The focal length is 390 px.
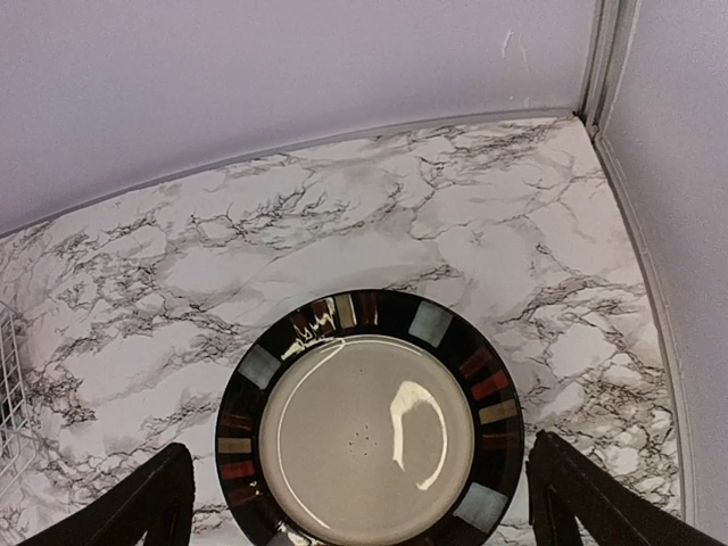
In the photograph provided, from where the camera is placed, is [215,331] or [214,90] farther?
[214,90]

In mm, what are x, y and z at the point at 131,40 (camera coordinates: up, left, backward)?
(243, 236, -320)

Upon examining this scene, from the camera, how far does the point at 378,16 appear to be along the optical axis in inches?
12.57

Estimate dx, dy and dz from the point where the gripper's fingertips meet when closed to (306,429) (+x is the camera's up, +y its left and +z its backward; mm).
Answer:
(-67, 37, -182)

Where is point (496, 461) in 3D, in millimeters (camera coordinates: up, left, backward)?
(-123, -92, -222)

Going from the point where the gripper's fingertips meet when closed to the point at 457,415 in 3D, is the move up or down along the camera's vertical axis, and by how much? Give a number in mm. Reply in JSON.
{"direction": "down", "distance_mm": 48}

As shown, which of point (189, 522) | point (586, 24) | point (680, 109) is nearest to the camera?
point (189, 522)

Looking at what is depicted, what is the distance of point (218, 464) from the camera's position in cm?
25.9

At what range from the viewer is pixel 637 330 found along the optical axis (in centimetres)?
26.5

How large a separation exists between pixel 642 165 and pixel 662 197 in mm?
49

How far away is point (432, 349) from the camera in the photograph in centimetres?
27.5

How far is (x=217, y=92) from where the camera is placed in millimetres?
396

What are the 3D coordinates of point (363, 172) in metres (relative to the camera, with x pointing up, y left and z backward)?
(0.103, -0.010, -0.406)

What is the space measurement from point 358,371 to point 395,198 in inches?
6.99

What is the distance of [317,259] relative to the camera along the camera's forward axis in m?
0.370

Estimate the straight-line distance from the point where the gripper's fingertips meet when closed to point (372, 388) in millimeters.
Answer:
189

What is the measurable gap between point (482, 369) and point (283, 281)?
0.659 feet

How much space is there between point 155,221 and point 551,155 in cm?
47.5

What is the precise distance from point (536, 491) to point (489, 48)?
1.297 feet

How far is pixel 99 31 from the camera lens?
301mm

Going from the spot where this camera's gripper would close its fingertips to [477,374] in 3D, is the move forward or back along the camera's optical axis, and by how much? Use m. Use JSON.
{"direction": "forward", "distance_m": 0.161}

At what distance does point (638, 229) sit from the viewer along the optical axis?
31.0cm

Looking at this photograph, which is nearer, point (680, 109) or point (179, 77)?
point (680, 109)

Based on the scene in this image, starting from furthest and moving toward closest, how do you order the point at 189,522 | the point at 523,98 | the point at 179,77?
1. the point at 523,98
2. the point at 179,77
3. the point at 189,522

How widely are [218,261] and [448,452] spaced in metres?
0.293

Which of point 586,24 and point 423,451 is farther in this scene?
point 586,24

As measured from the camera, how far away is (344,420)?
0.273m
